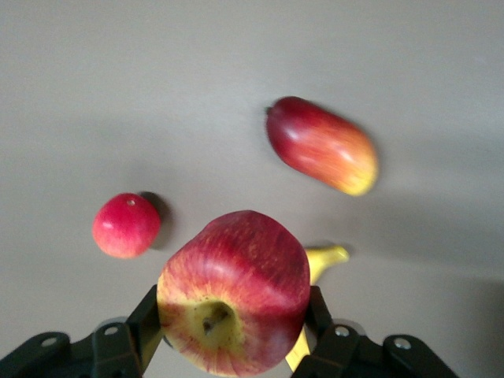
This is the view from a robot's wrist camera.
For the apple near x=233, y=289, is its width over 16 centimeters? No.
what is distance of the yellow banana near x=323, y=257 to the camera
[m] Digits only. 0.325
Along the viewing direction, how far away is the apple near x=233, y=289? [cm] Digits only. 11.5
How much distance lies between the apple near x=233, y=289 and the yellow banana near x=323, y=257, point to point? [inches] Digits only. 9.0
